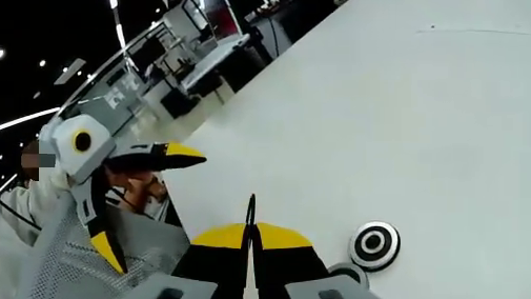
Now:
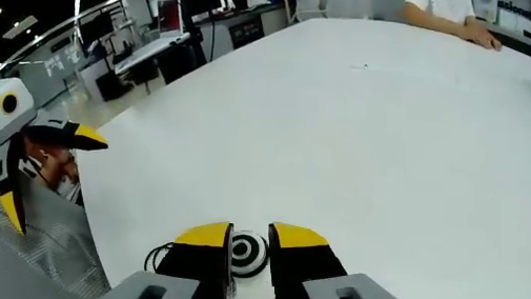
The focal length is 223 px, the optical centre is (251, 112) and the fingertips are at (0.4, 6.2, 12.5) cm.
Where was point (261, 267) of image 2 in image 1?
[392, 259]
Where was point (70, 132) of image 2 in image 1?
[160, 153]
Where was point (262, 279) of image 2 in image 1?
[391, 272]
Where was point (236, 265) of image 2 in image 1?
[367, 260]
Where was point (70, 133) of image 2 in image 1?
[160, 154]
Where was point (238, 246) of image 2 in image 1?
[369, 239]
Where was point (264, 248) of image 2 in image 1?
[395, 239]
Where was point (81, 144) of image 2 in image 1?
[175, 163]
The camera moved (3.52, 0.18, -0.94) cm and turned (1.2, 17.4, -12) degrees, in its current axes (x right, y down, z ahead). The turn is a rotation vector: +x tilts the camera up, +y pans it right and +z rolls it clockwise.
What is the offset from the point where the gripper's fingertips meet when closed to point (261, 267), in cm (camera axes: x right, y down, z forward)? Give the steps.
Same point in image 1: (392, 259)
Lens distortion: too large to triangulate
Estimated depth ≈ 15.1 cm
Right of the camera ≈ 0.8 cm
Down from the camera ≈ 12.7 cm
Offset = (right, down, depth) - fingertips = (0.8, 12.7, 15.1) - (0.4, 6.2, 12.5) = (0.4, 6.5, 2.6) cm
Between the fingers? no
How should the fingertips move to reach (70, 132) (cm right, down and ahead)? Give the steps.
Same point in image 1: (160, 153)
Lens distortion: too large to triangulate
Estimated depth ≈ 19.8 cm
Right of the camera ≈ -21.3 cm
Down from the camera ≈ 2.3 cm
Offset = (right, down, depth) - fingertips = (-21.3, 2.3, 19.8) - (0.4, 6.2, 12.5) = (-21.7, -3.9, 7.3) cm
Between the fingers? no
